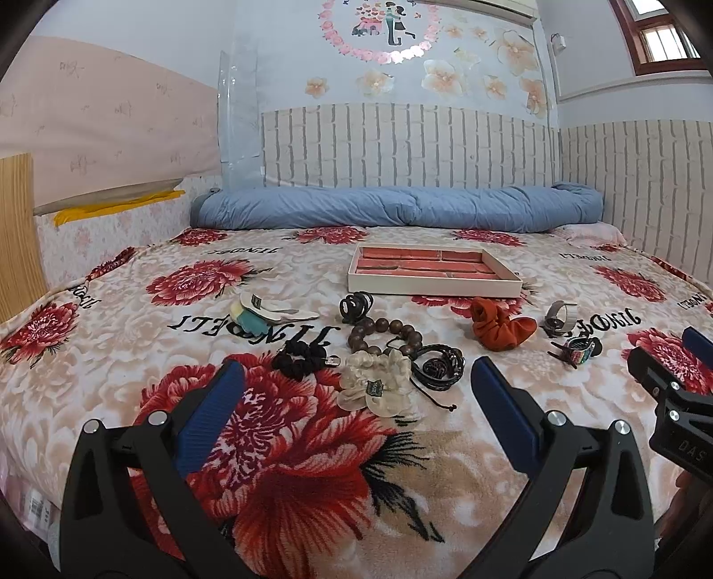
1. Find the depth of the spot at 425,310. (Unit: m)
0.430 meters
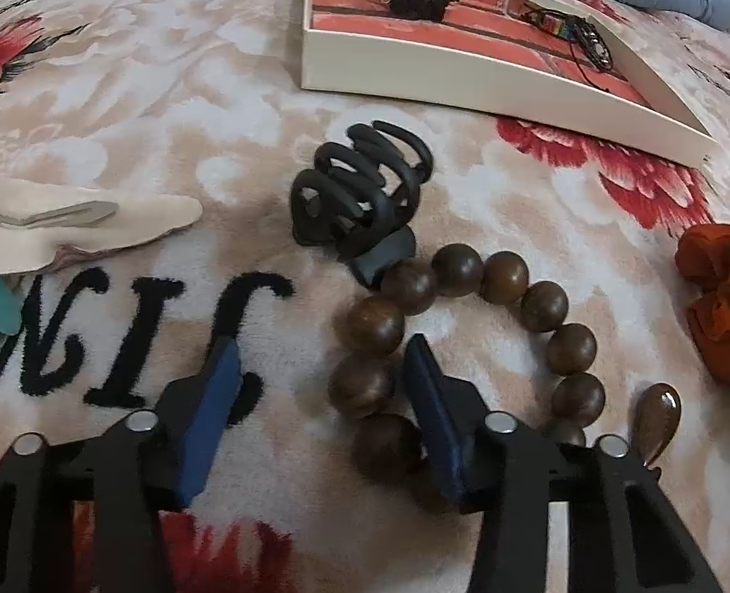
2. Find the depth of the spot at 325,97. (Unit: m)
0.190 meters
